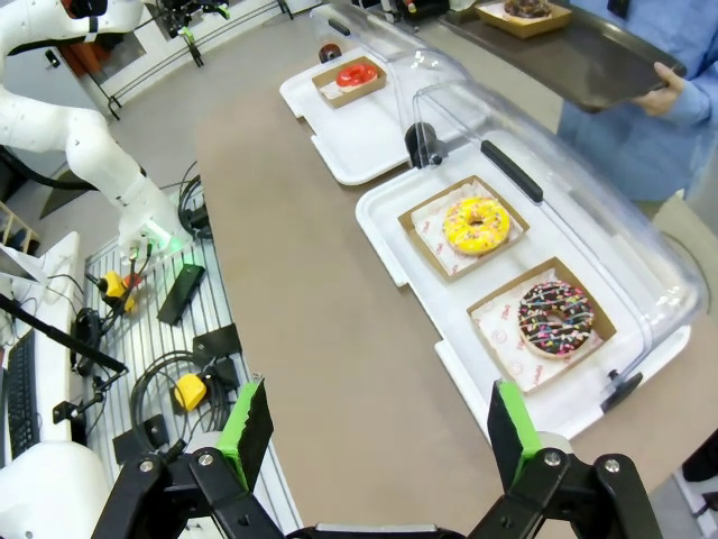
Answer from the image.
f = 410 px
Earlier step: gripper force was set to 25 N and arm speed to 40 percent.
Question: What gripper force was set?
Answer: 25 N

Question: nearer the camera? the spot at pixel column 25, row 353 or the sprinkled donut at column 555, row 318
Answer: The sprinkled donut at column 555, row 318 is closer to the camera.

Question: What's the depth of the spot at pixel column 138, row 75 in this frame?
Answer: Its depth is about 3.498 m.

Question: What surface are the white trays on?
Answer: They are on a tan tabletop.

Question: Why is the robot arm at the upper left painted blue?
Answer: It isn't blue; it's white.

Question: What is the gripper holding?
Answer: Nothing, it's empty.

